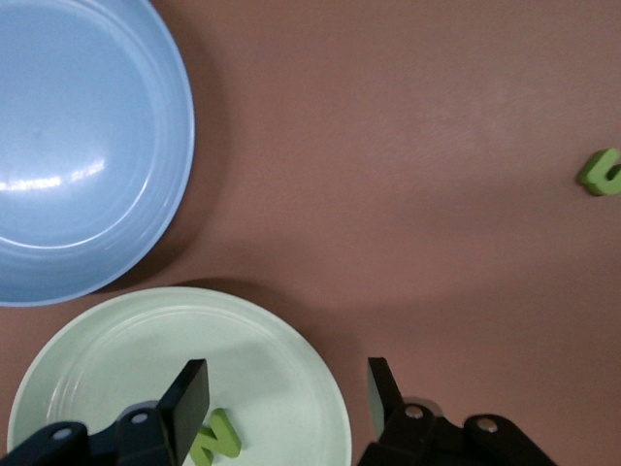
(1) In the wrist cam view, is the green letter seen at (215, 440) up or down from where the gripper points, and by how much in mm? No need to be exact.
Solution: down: 76
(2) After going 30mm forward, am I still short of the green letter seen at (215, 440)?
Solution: Yep
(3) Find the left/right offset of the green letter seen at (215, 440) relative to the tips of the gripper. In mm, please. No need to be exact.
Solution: left: 49
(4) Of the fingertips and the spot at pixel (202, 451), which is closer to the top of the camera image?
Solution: The fingertips
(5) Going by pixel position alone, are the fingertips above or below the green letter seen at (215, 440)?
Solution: Above
